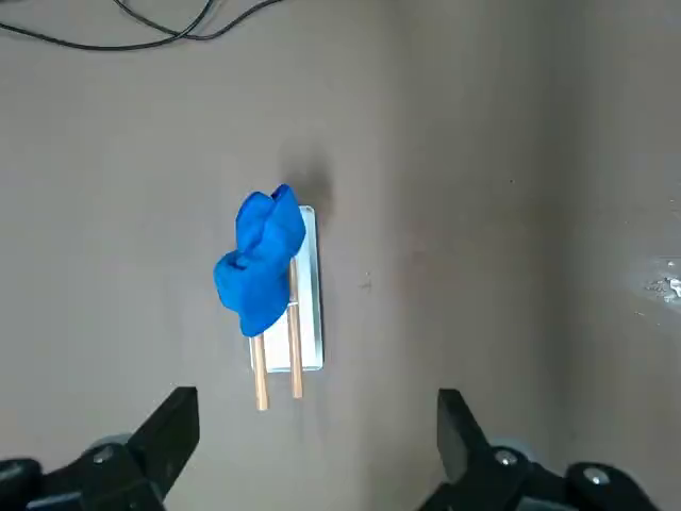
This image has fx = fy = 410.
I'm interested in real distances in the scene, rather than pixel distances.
How far is it from pixel <62, 294> over to pixel <287, 402>?
roughly 37.5cm
the depth at pixel <638, 249>?
That's 59.6cm.
What is the distance between the camera and pixel <85, 463>?
Maybe 9.5cm.
For this image, determine the depth of pixel <247, 477>.
63.3cm.
